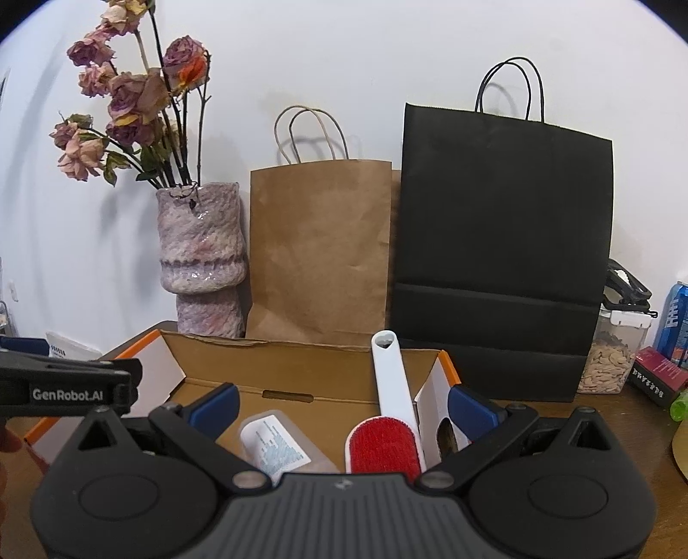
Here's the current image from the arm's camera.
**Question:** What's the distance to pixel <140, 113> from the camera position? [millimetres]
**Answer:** 258 millimetres.

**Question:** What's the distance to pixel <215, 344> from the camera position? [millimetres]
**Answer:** 338 millimetres.

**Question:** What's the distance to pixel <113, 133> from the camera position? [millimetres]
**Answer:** 260 millimetres.

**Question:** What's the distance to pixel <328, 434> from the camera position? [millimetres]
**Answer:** 294 millimetres.

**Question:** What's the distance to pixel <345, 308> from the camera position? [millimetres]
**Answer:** 397 millimetres.

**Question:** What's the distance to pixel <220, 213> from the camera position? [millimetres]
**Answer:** 386 millimetres.

